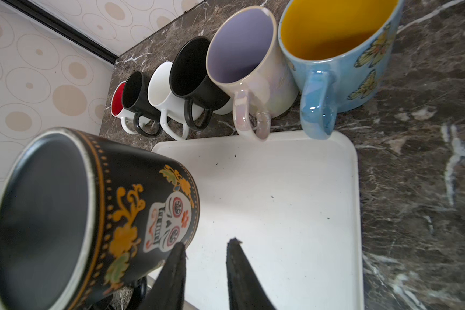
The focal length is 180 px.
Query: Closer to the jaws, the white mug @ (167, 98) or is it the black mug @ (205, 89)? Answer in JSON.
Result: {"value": "black mug"}
